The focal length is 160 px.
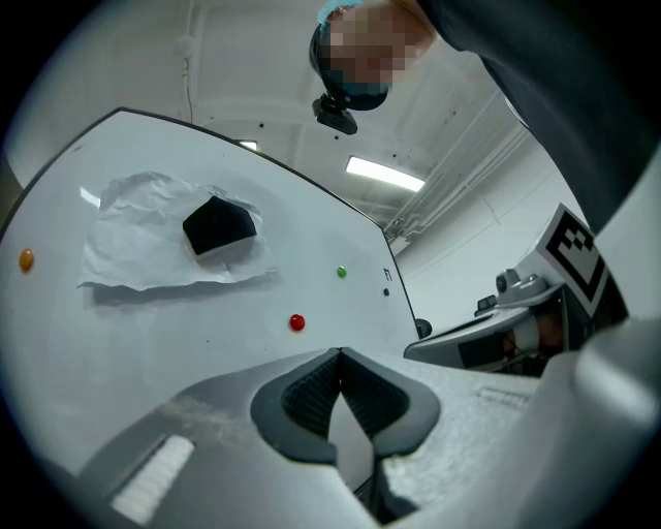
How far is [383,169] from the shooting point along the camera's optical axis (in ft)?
5.50

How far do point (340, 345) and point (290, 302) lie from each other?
0.457 feet

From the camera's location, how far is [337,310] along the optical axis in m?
0.35

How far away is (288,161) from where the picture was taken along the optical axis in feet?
7.00

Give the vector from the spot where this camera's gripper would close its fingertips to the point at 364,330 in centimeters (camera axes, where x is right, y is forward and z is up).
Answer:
(6.9, 27.0, -10.8)

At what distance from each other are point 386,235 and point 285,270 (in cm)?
341.6

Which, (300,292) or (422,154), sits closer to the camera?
(300,292)

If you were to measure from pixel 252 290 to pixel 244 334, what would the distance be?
69mm

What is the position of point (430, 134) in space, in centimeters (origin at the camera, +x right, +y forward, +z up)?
(165.3, 194.1, 228.3)

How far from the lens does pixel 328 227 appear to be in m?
0.48

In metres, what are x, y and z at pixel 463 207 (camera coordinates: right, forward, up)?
(2.537, 2.435, 1.184)

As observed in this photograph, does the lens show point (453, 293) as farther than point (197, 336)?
Yes

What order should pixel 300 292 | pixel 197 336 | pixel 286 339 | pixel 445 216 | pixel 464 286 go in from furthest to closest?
pixel 445 216, pixel 464 286, pixel 300 292, pixel 286 339, pixel 197 336

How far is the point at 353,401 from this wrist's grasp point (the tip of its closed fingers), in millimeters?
44

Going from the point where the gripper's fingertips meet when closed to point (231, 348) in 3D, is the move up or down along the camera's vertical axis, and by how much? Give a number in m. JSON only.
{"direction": "down", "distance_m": 0.057}

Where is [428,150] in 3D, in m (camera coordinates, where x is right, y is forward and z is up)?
(1.709, 2.184, 2.130)

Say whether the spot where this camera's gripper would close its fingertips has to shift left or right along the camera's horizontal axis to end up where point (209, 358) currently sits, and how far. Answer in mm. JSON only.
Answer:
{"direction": "left", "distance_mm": 166}

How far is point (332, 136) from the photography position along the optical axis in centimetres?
191.7

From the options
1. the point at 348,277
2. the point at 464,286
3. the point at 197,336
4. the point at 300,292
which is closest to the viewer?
the point at 197,336

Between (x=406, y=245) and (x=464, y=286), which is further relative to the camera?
(x=406, y=245)

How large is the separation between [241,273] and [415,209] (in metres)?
3.46

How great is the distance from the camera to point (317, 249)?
394 mm

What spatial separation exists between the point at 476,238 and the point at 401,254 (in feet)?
6.22

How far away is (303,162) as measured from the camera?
2.20m

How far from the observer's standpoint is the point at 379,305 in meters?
0.49

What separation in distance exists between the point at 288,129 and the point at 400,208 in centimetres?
268.5

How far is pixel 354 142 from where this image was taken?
79.72 inches
